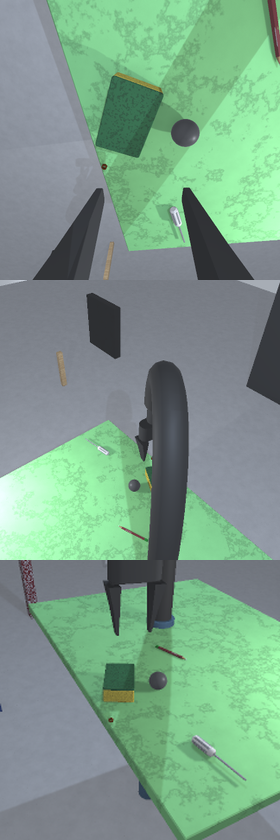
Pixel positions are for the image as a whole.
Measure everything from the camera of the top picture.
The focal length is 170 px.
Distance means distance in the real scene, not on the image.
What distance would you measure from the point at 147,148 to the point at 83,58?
0.552ft

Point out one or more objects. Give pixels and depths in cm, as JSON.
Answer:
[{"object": "screwdriver", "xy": [176, 219], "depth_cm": 35.8}, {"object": "nut", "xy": [104, 165], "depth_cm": 31.0}, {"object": "sponge", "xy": [128, 115], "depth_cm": 22.6}, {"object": "ball", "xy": [185, 132], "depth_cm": 23.4}, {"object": "pencil", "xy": [275, 29], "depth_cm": 19.9}]

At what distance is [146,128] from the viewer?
0.234m

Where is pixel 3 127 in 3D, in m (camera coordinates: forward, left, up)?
(1.268, 0.998, 0.092)

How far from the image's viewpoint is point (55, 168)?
1.441 m

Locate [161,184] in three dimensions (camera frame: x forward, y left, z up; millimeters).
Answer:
(335, -45, -90)

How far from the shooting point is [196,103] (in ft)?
0.830

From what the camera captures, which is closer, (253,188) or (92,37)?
(92,37)

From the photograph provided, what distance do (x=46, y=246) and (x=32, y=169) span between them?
3.795ft

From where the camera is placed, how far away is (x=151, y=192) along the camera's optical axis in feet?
1.138

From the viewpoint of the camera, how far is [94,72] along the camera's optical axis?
238 mm

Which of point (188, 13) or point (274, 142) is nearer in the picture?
point (188, 13)

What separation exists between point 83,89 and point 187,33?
0.161 meters

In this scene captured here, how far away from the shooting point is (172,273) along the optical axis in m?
2.256

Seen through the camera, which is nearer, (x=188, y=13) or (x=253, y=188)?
(x=188, y=13)

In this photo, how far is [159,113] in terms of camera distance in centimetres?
26.3

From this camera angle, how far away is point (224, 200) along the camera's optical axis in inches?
13.84

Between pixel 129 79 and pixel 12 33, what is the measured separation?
45.70 inches
